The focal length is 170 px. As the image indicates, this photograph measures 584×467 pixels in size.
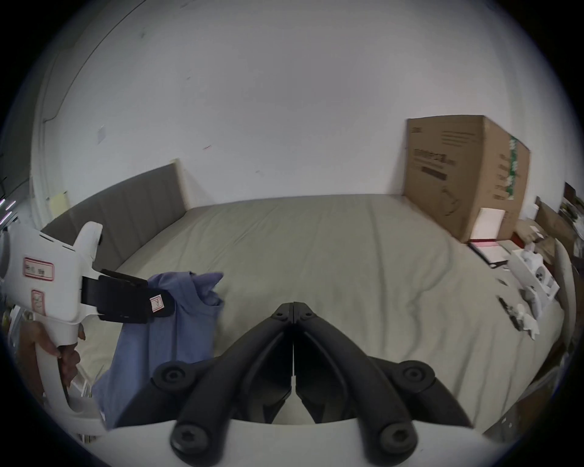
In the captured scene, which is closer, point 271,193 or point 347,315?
point 347,315

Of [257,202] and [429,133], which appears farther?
[257,202]

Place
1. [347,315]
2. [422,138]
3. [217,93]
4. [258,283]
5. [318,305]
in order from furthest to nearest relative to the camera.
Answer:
1. [217,93]
2. [422,138]
3. [258,283]
4. [318,305]
5. [347,315]

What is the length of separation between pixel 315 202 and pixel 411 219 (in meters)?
0.490

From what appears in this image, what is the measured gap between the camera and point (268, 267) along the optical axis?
47.7cm

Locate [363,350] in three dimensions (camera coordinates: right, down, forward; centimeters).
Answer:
(12.6, 20.5, 24.4)

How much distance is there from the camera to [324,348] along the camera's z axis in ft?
0.206

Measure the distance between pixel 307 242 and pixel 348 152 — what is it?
66.0cm

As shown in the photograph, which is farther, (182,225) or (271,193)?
(271,193)

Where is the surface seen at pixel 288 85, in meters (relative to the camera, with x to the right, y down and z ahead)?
(-0.019, -0.831, 0.734)

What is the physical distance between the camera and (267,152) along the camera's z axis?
94.1 centimetres

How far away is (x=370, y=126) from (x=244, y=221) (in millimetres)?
880

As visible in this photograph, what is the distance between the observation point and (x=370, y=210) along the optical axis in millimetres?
765

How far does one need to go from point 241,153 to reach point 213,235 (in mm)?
562

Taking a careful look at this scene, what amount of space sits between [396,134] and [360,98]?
1.001 feet

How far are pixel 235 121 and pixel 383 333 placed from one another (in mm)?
1159

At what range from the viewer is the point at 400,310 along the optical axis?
0.977ft

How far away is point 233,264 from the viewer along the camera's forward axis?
502 mm

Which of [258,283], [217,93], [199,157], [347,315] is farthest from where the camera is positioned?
[199,157]

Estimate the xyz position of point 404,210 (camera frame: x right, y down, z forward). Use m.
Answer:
(0.562, -0.119, 0.744)

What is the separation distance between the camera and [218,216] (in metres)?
0.883

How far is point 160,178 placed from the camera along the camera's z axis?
32.06 inches

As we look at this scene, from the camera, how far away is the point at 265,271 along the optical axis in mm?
463
